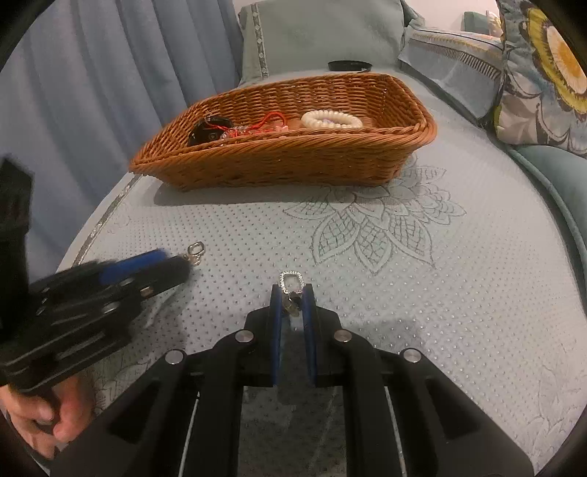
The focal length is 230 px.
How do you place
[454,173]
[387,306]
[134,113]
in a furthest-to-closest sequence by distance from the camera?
[134,113]
[454,173]
[387,306]

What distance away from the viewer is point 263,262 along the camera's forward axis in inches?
5.93

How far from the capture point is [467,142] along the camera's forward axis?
0.733 feet

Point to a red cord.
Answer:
(273, 117)

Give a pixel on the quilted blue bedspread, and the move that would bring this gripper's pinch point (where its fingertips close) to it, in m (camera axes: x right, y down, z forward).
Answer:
[422,294], offset (0.075, -0.004, -0.015)

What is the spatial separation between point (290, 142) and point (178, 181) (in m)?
0.140

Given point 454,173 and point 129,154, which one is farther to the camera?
point 129,154

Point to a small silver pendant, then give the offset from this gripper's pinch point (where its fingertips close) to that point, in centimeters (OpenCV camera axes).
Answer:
(292, 284), offset (-0.2, -0.9, 0.3)

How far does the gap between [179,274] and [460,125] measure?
432 millimetres

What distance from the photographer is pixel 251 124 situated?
29.5 centimetres

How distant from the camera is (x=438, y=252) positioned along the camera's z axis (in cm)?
12.9

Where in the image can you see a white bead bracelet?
(332, 119)

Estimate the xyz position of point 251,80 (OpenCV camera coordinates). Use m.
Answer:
(-0.196, -0.749, 0.868)

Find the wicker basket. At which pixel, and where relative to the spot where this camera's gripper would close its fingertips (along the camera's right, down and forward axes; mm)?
(279, 161), offset (-11, -95, 37)

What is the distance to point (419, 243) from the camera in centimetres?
13.7

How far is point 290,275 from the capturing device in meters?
0.136

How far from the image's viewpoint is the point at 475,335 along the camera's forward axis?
0.090 meters

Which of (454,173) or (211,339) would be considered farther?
(454,173)

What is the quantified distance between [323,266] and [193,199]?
0.158 m

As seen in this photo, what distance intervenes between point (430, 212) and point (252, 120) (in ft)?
0.864

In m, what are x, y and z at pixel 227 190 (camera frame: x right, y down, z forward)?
(-0.064, -0.047, 0.214)

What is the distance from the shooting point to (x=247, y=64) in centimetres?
83.7
